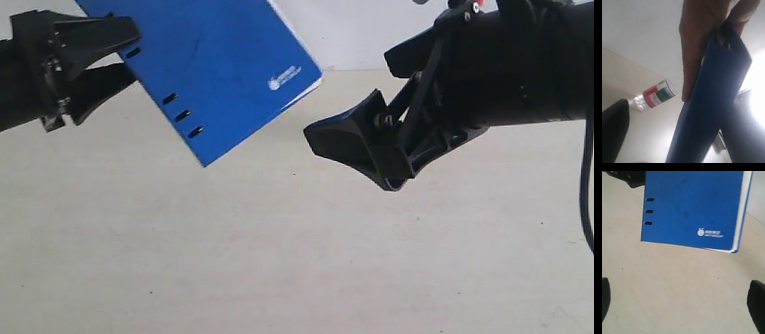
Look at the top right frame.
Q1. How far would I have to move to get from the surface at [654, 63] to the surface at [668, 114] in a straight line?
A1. Around 0.227m.

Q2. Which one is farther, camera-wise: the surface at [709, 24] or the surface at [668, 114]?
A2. The surface at [668, 114].

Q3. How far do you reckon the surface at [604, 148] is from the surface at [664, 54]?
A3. Around 0.633m.

